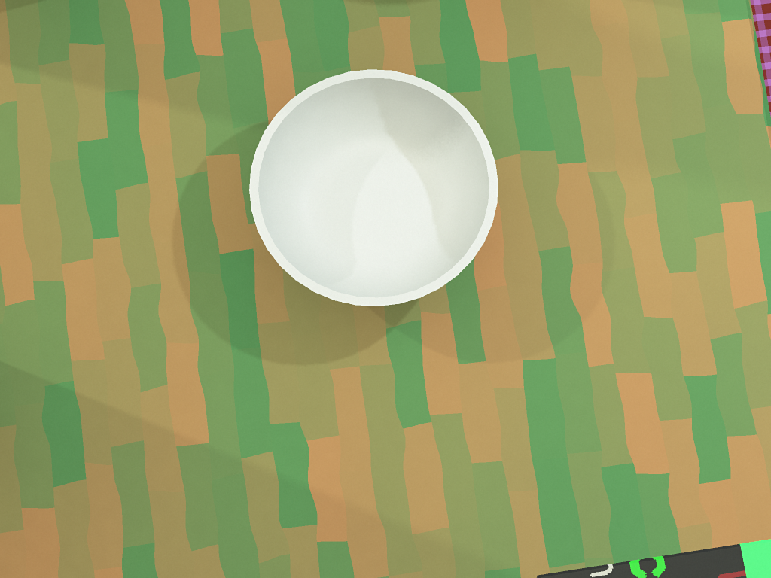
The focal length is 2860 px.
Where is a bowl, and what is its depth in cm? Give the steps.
Pixel: (373, 187)
Opposite edges: (251, 201), (496, 174)
Apparent size = √((496 - 251)² + (201 - 174)²) = 246 px
Physical size ≈ 8.3 cm
Distance from the camera = focal length · physical size / apparent size = 2860 · 8.3 / 246 = 96.5 cm
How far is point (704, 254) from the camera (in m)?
0.98
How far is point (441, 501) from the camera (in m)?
0.96
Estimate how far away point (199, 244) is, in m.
0.98
